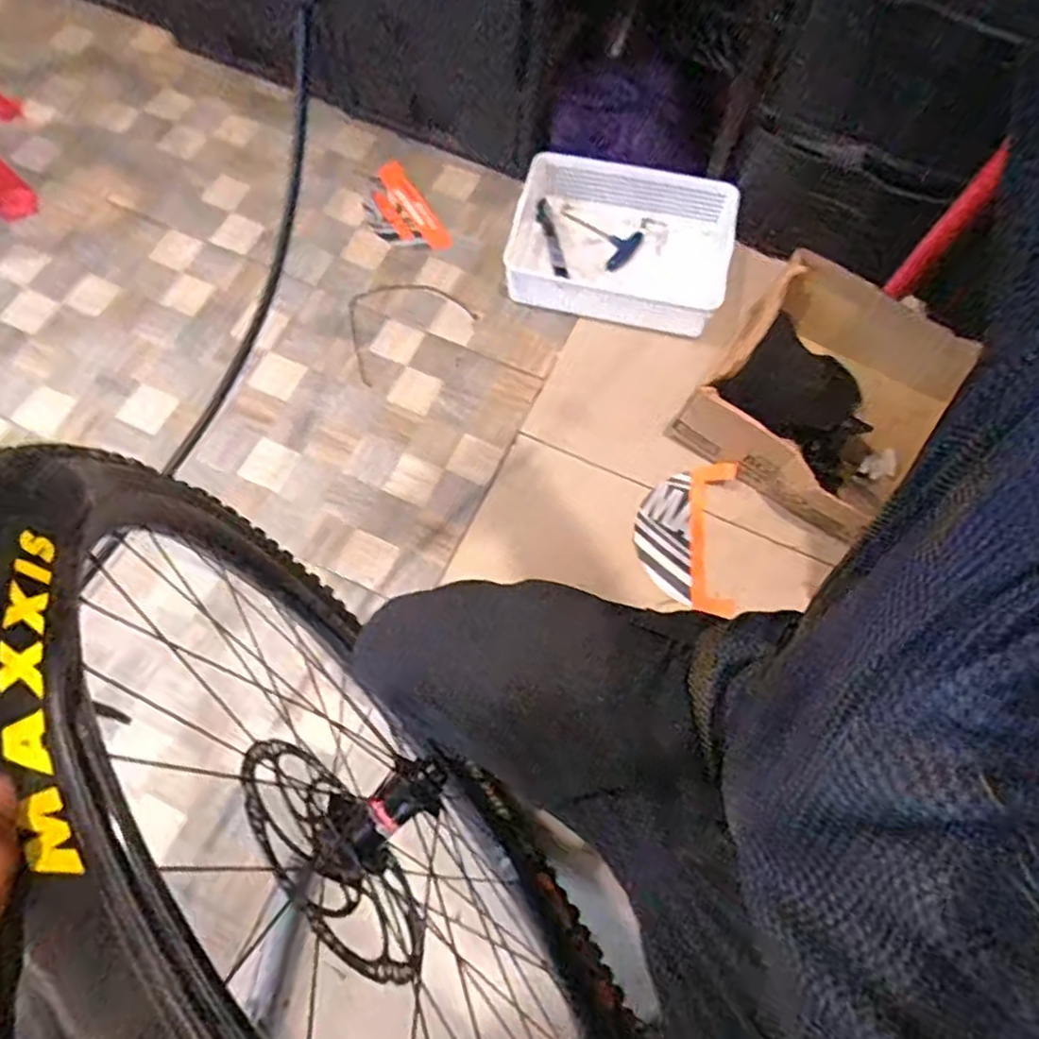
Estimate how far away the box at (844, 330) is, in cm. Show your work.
Endpoints: (885, 293), (760, 493)
Actual size ≈ 33.4 cm
Size in the image = √((885 - 760)² + (493 - 293)²) = 236 px
Focal length ≈ 700 px
Depth = focal length × actual size / size in the image = 700 × 33.4 / 236 = 99.1 cm
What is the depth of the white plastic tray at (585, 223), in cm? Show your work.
Endpoints: (512, 221), (731, 263)
Actual size ≈ 35.4 cm
Size in the image = √((731 - 512)² + (263 - 221)²) = 223 px
Depth = focal length × actual size / size in the image = 700 × 35.4 / 223 = 111.1 cm
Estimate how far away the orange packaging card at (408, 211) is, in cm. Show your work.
Endpoints: (383, 164), (446, 250)
Actual size ≈ 17.7 cm
Size in the image = √((446 - 383)² + (250 - 164)²) = 107 px
Depth = focal length × actual size / size in the image = 700 × 17.7 / 107 = 115.8 cm
